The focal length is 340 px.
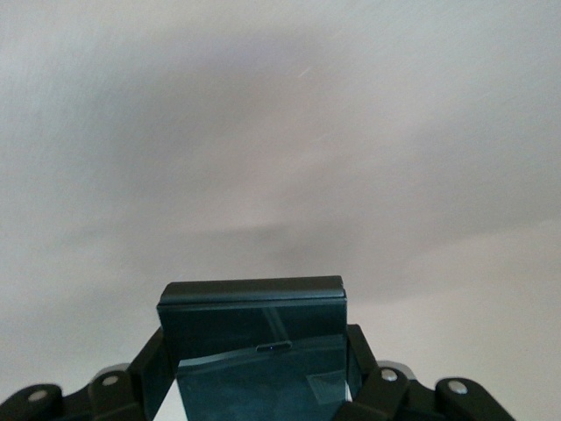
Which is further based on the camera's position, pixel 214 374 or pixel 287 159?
pixel 287 159

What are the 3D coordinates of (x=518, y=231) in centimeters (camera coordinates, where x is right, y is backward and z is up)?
(14.0, -20.0, -1.1)

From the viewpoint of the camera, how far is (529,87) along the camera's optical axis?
161 mm

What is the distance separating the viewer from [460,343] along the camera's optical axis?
0.246 meters

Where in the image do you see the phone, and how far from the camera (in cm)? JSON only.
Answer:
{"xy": [255, 337], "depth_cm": 13.4}

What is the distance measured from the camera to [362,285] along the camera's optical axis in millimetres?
220

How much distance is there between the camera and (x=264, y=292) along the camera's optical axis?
130 millimetres

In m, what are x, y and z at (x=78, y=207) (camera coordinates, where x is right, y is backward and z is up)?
(-0.118, -0.195, 0.003)

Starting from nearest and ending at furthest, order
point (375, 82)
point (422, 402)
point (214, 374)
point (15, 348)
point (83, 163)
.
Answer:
1. point (422, 402)
2. point (214, 374)
3. point (375, 82)
4. point (83, 163)
5. point (15, 348)

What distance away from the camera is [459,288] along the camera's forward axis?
8.69 inches

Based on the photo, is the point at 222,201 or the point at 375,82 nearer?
the point at 375,82

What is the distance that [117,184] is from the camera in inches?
7.40

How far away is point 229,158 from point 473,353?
229mm

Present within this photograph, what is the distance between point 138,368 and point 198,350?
0.025 m

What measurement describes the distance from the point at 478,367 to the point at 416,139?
19.6 cm

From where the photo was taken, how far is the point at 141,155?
180mm

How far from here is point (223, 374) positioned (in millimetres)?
140

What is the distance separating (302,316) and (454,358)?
18.7 centimetres
